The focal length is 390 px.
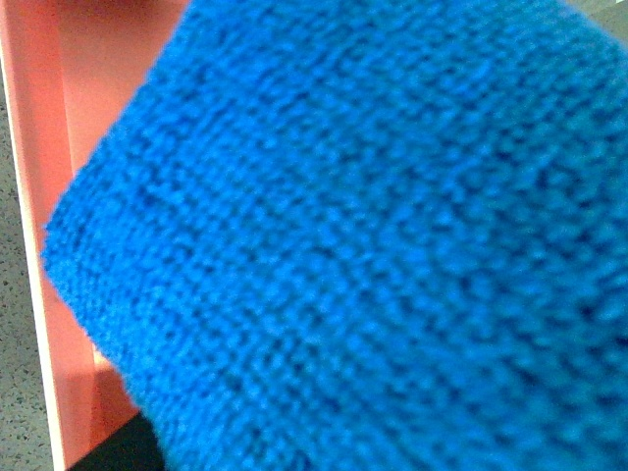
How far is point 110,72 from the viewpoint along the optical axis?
0.25m

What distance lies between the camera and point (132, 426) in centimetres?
6.2

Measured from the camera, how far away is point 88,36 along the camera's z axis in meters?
0.24

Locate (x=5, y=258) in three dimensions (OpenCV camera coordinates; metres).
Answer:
(-0.187, 0.011, 0.234)

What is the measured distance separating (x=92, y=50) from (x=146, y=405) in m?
0.25

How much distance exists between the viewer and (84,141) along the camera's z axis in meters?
0.24

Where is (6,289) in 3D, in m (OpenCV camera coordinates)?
(-0.187, 0.030, 0.235)

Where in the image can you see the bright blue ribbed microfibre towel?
(343, 255)

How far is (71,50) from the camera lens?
0.23 m

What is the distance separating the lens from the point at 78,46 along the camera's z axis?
236 mm

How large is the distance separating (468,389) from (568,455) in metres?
0.02

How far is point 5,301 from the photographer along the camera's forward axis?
0.23 meters

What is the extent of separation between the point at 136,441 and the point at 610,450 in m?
0.07

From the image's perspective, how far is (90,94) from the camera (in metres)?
0.24

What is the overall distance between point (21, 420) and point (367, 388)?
0.26 meters
